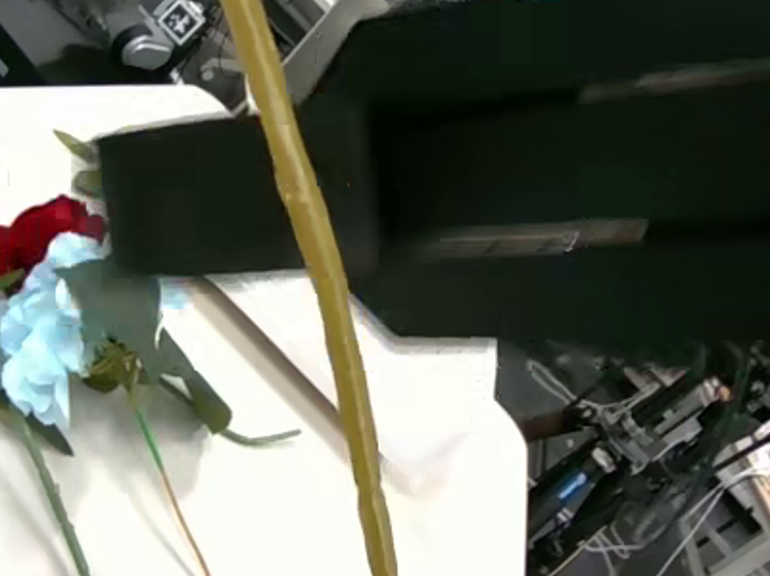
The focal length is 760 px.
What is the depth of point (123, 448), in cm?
50.7
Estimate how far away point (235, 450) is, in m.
0.593
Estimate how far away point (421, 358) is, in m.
0.978
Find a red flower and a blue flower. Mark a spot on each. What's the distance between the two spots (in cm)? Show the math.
Red flower: pixel (33, 233), depth ≈ 50.1 cm
Blue flower: pixel (39, 338), depth ≈ 44.1 cm
Difference in the image plane ≈ 7.1 cm
Depth difference = 50.1 - 44.1 = 6.0 cm
Distance = sqrt(difference in the image plane^2 + depth difference^2) = sqrt(7.1^2 + 6.0^2) = 9.3 cm
